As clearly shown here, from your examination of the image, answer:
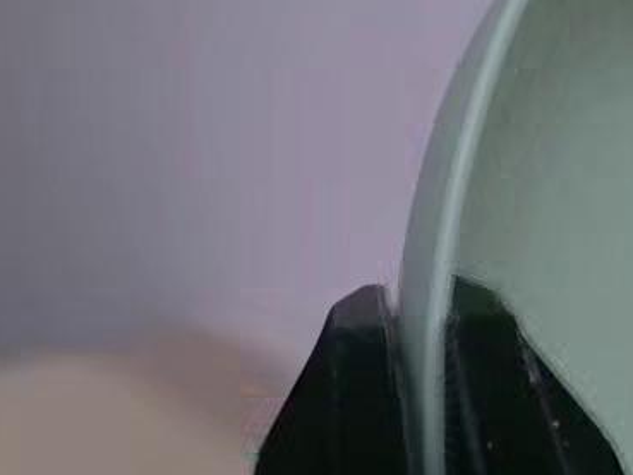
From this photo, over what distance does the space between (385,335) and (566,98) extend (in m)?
0.069

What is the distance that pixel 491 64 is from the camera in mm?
78

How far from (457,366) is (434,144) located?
0.096ft

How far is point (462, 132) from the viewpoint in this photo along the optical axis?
75 millimetres

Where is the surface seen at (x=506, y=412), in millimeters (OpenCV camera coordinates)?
(18, 17, 63)

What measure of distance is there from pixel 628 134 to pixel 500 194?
0.129 ft

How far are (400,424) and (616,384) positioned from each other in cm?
8.1

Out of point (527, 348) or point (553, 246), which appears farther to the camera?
point (553, 246)

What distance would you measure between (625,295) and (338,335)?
80 mm

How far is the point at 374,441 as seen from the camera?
0.201ft

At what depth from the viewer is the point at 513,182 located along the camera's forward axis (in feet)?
0.363

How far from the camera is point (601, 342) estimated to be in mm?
123

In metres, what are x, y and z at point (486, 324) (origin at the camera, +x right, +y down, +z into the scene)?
(0.018, 0.009, 0.070)

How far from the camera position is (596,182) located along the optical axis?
123mm

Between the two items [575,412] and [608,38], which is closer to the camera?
[575,412]

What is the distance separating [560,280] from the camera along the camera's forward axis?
0.383 feet

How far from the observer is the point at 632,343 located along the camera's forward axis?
0.423ft

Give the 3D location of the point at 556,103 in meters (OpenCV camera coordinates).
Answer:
(0.042, -0.023, 0.117)

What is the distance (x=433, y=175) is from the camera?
0.263ft
